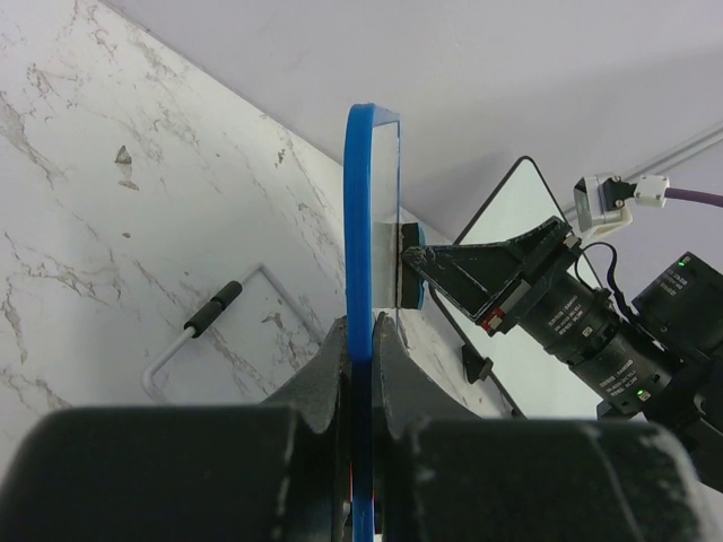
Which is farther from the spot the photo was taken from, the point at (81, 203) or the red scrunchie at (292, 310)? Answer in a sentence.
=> The camera can't see the red scrunchie from here.
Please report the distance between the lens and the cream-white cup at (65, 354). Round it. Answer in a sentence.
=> I can't see the cream-white cup here.
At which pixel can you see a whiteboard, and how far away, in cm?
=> (360, 227), 10 cm
